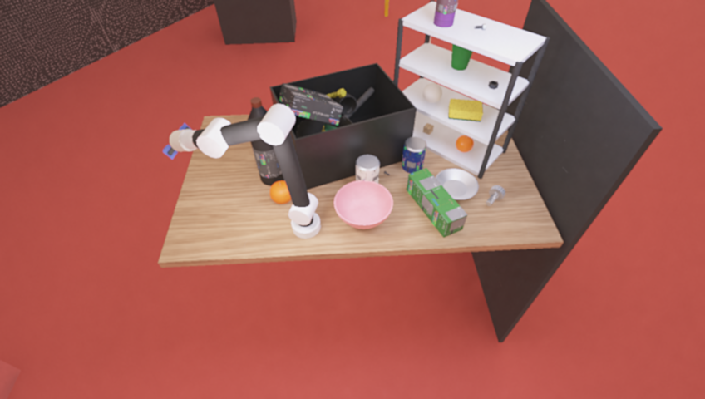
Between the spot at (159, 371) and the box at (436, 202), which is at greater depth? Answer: spot at (159, 371)
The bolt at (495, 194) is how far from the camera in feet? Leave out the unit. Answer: 4.1
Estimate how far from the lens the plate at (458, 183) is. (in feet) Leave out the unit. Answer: 4.3
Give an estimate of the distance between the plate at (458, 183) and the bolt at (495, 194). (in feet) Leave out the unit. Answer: 0.4
